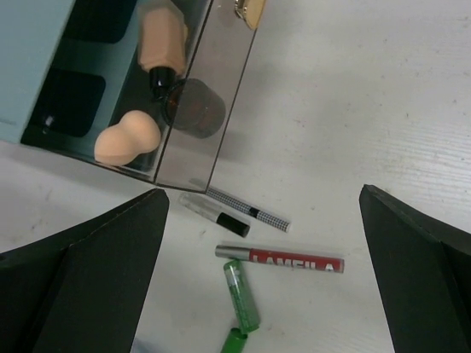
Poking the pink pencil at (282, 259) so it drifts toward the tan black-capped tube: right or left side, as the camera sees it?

Right

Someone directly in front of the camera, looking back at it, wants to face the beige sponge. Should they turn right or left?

Right

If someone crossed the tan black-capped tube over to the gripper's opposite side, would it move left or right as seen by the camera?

Right

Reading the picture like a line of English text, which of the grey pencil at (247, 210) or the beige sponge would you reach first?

The beige sponge

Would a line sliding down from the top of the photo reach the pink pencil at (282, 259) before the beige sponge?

No

